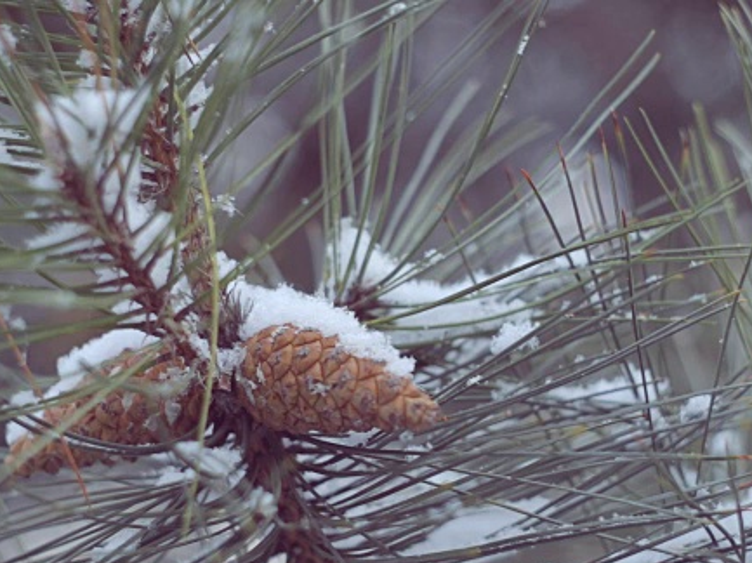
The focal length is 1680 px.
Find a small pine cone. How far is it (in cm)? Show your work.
Position in the image: (325, 386)
Edges: (242, 365), (443, 416)
Apparent span = √((443 - 242)² + (416 - 365)²) = 207 px
Physical span ≈ 6.2 cm
Depth = focal length × physical span / apparent span = 1680 × 6.2 / 207 = 50.3 cm
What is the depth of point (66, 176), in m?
0.459
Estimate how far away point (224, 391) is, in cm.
53.8
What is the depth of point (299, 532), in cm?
54.4
